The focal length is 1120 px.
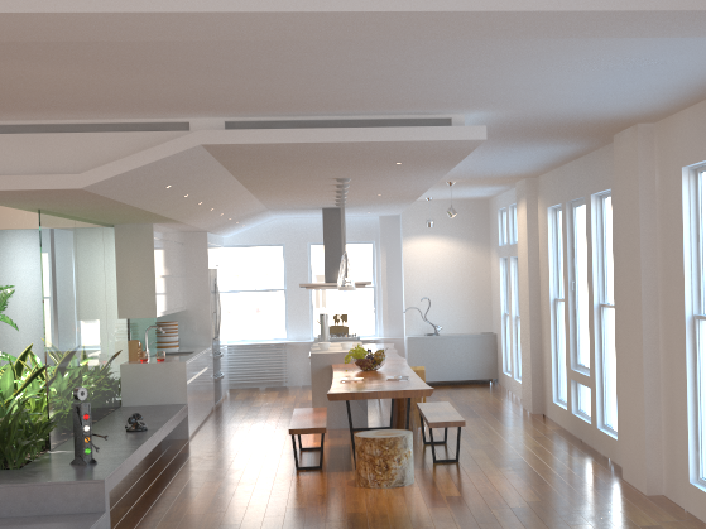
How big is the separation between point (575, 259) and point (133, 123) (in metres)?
5.22

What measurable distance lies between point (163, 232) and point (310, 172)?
3818 millimetres

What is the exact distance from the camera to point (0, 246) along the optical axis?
41.3 ft

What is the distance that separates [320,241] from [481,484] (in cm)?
877

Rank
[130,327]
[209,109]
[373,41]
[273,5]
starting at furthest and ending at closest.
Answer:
[130,327]
[209,109]
[373,41]
[273,5]

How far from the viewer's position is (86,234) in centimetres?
1067

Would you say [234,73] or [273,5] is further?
[234,73]

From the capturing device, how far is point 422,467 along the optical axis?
9.55m

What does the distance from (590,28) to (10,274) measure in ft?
31.2

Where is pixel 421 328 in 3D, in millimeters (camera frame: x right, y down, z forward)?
(1012, 955, 16567)

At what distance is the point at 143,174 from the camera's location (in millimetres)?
7540

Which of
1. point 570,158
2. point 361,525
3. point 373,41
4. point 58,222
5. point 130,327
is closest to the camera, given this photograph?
point 373,41

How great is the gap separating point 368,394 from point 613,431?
2219 mm

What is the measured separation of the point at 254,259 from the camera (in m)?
17.2

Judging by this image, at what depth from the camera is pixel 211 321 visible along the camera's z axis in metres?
14.5

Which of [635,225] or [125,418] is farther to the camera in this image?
[125,418]

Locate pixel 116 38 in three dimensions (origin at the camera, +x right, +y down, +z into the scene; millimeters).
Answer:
(-897, -864, 4450)

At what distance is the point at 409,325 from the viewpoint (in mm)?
16563

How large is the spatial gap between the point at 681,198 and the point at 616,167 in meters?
1.25

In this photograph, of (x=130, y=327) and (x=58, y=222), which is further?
(x=130, y=327)

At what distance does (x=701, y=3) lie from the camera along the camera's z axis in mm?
4050

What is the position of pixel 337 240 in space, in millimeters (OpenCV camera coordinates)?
(-185, -304, 14434)

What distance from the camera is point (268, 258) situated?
17.2 metres
